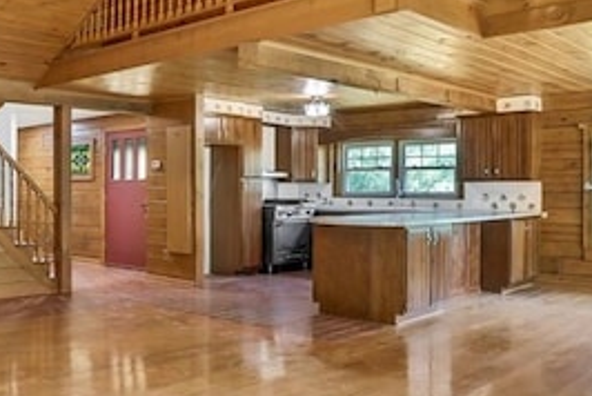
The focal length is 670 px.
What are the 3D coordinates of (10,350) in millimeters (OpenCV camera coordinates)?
(-1979, 1056, 4326)

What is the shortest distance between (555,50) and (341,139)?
4.41m

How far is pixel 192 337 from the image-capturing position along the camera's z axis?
16.2 ft

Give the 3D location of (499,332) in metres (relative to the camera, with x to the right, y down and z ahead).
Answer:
(1.55, 1.06, 5.56)

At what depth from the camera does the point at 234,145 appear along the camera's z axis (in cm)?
848

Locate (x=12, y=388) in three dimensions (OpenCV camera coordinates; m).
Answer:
(-1.59, 1.07, 3.50)

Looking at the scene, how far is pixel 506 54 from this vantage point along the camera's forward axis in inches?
234

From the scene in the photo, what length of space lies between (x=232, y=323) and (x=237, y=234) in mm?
3189

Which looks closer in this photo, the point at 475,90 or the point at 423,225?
the point at 423,225

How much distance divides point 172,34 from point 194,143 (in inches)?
96.9

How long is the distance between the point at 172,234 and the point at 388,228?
313cm

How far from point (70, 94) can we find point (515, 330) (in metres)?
4.86

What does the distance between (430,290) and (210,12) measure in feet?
10.2

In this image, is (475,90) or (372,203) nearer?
(475,90)

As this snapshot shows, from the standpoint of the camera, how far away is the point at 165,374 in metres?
3.90

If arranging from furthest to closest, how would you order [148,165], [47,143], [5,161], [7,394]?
1. [47,143]
2. [148,165]
3. [5,161]
4. [7,394]

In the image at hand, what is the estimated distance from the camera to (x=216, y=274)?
28.1ft

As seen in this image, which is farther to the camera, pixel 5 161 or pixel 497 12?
pixel 5 161

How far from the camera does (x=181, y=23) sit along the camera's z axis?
17.3ft

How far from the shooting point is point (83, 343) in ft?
15.1

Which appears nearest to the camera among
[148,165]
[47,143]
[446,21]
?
[446,21]

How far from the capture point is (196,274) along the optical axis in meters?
7.62

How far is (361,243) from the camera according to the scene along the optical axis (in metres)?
5.82
